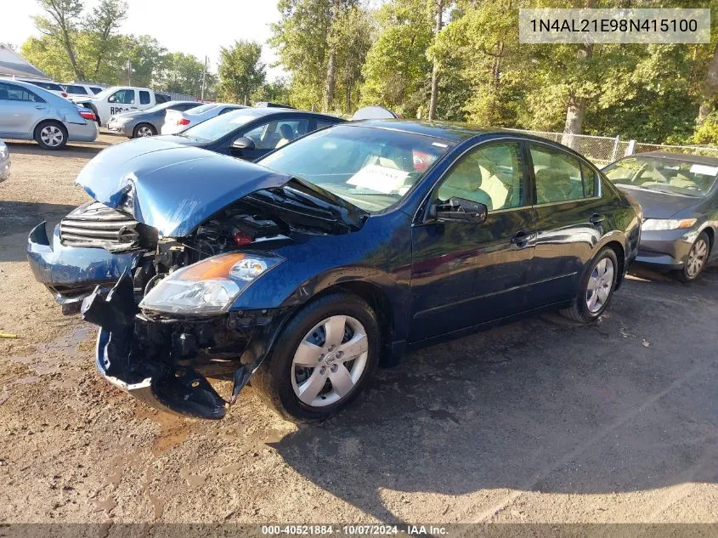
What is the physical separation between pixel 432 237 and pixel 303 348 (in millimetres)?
1073

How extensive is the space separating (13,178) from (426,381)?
345 inches

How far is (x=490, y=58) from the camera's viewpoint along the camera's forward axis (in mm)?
27344

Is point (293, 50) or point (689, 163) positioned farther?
point (293, 50)

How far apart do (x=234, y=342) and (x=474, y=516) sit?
1417 mm

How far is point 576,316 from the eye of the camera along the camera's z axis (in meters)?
4.95

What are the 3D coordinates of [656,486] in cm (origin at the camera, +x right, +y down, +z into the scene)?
(154, 113, 291)

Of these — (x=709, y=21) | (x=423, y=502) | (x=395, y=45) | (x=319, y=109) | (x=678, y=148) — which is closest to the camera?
(x=423, y=502)

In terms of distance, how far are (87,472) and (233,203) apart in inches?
55.7

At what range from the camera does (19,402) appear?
10.1 ft

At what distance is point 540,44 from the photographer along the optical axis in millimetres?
23719

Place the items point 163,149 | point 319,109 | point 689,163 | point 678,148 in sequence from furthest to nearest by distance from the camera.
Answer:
point 319,109
point 678,148
point 689,163
point 163,149

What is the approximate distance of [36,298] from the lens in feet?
14.8

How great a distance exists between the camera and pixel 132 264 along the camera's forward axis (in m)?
3.21

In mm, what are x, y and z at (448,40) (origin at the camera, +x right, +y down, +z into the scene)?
(4291, -10993, 26953)

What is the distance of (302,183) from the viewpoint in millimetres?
2926

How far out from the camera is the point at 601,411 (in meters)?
3.61

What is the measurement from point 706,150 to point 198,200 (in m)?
16.5

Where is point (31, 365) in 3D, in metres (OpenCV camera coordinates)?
(-2.03, 0.59, 3.46)

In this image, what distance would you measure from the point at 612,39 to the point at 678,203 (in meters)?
17.5

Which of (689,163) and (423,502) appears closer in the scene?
(423,502)

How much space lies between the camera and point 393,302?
128 inches

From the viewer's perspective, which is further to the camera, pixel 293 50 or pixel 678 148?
pixel 293 50
